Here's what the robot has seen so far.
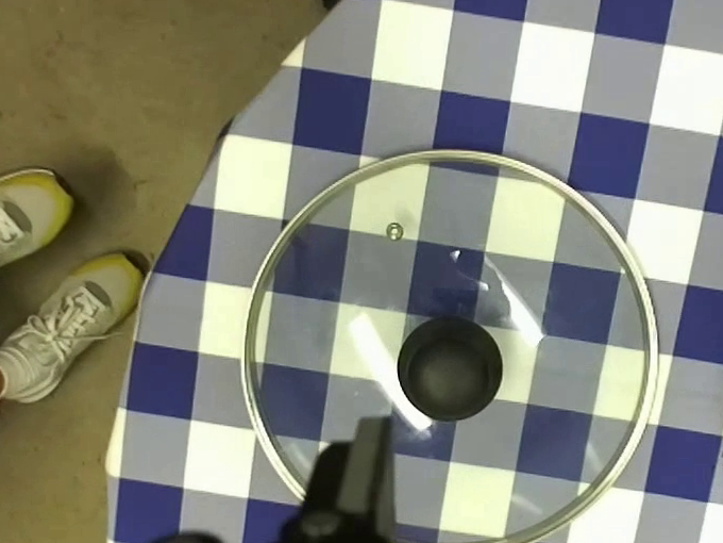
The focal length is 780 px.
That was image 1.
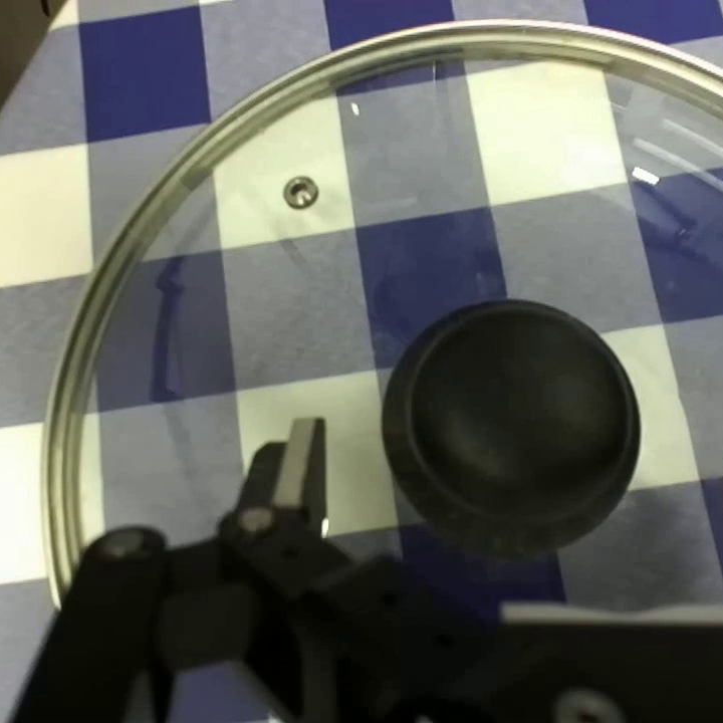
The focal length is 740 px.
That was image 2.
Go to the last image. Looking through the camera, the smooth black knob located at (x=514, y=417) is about 15.1 centimetres away.
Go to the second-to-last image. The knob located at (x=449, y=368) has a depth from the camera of 41.5 centimetres.
